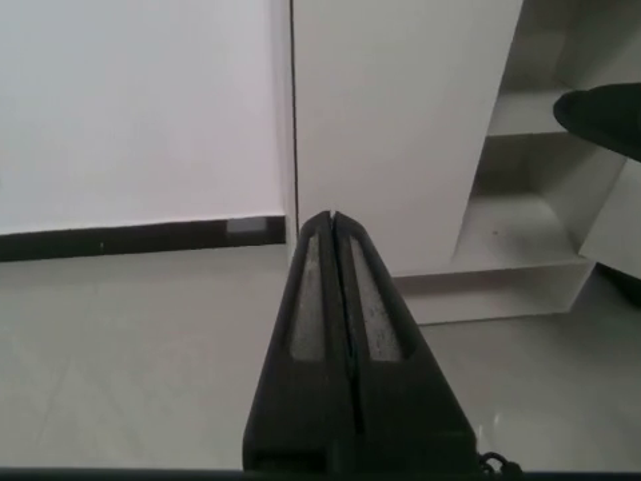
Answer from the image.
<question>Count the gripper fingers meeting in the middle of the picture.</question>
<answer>Two</answer>
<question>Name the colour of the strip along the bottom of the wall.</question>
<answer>Black</answer>
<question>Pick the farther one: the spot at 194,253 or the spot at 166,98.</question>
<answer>The spot at 194,253.</answer>
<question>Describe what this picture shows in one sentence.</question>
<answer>A closed dark gripper points toward a pale floor, with a white wall and a white cabinet with open shelves behind it.</answer>
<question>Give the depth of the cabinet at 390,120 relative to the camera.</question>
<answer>43.5 cm.</answer>
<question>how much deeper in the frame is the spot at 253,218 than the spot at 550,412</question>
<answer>15.1 cm.</answer>
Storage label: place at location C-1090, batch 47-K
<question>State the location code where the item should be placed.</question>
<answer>The item should be placed at location C-1090.</answer>
